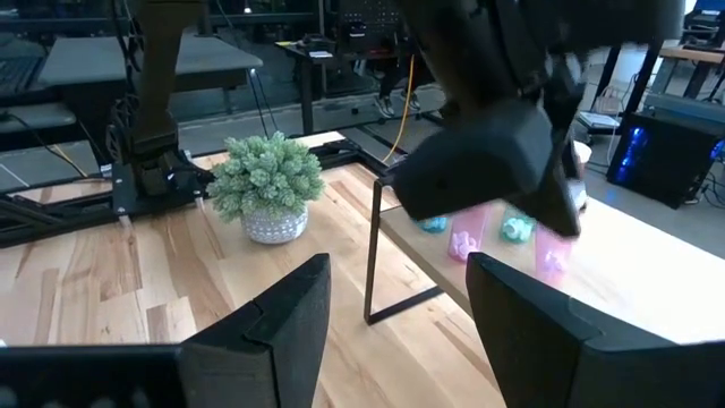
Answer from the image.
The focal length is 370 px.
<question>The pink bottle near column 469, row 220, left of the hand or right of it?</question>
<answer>right</answer>
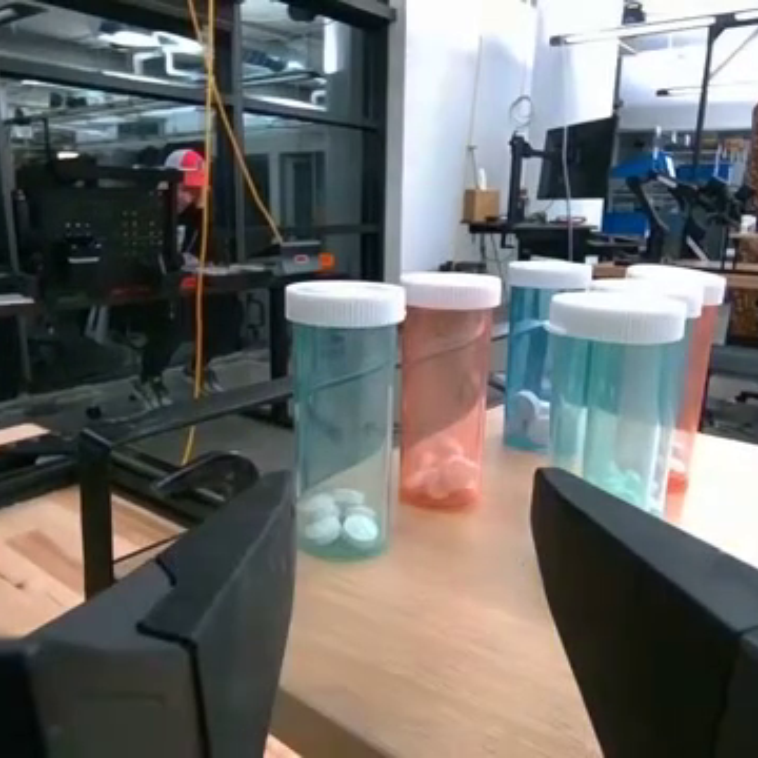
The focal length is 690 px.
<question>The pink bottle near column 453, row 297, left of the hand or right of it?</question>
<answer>right</answer>
